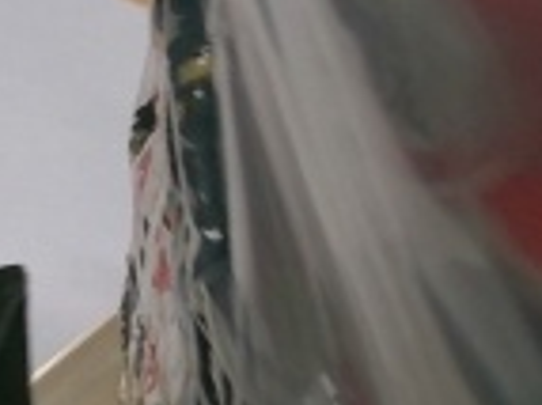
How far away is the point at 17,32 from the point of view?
0.489m

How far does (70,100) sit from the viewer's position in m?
0.445

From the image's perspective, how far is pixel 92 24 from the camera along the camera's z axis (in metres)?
0.502

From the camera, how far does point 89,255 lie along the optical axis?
36.5 centimetres

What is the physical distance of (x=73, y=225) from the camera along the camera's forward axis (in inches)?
14.89

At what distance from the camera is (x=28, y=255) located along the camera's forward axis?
0.361m

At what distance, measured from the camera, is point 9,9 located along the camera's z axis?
507 millimetres

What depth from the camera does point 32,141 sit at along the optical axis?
1.373 feet

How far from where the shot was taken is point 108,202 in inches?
15.43
